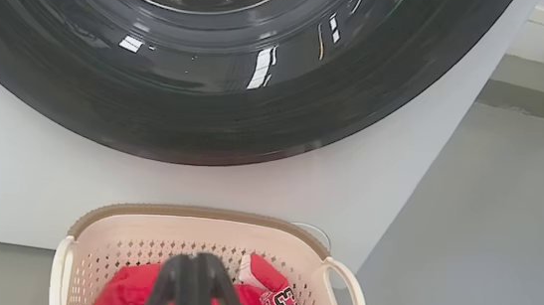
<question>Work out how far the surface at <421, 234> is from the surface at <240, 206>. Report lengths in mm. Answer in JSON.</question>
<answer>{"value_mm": 407}</answer>
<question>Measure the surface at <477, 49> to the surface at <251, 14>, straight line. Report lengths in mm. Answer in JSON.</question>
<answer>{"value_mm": 199}</answer>
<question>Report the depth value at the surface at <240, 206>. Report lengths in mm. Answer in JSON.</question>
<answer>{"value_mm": 535}</answer>
